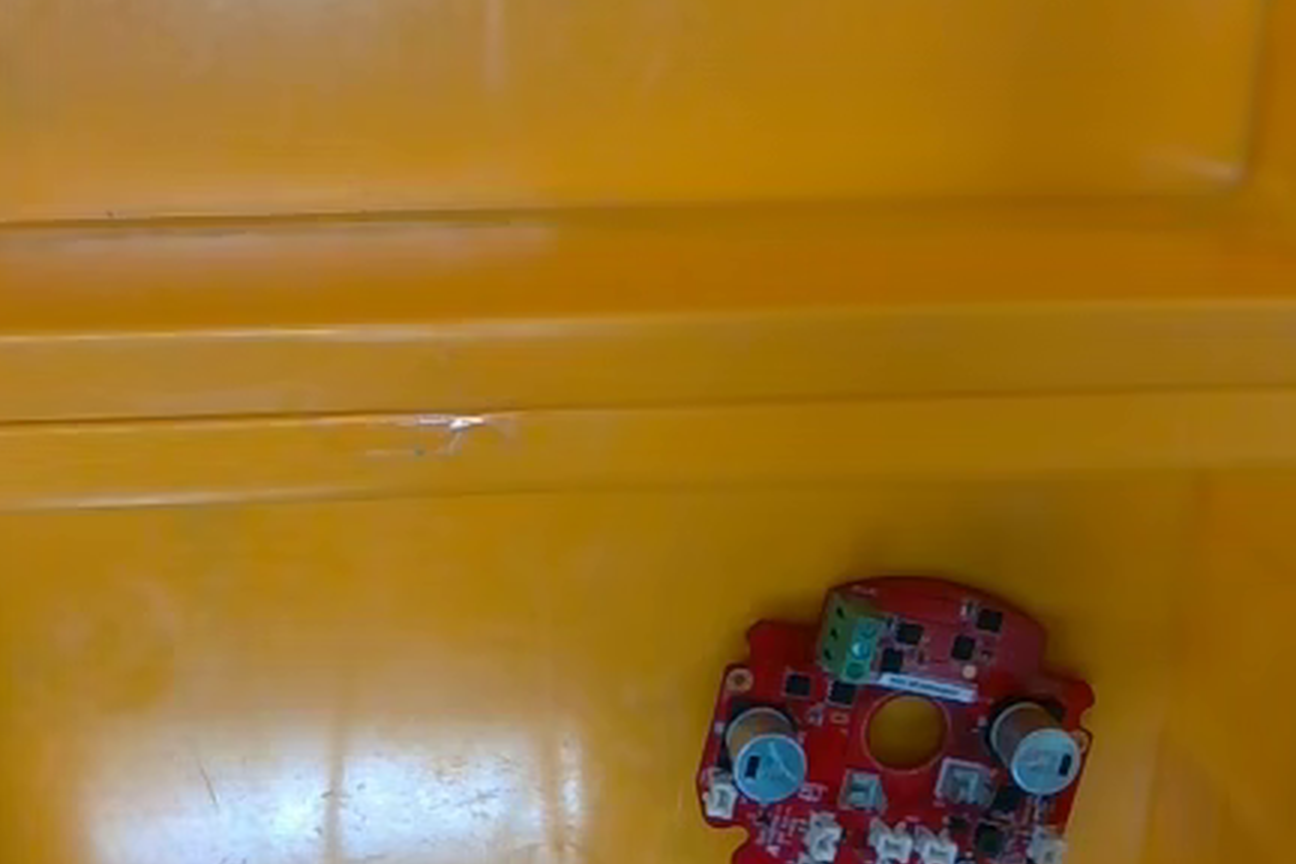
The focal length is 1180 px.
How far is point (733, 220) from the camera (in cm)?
23.7
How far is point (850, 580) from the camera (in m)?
0.271
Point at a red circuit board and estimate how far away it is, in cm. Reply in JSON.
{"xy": [892, 757], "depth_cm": 28.0}
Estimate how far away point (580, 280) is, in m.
0.200
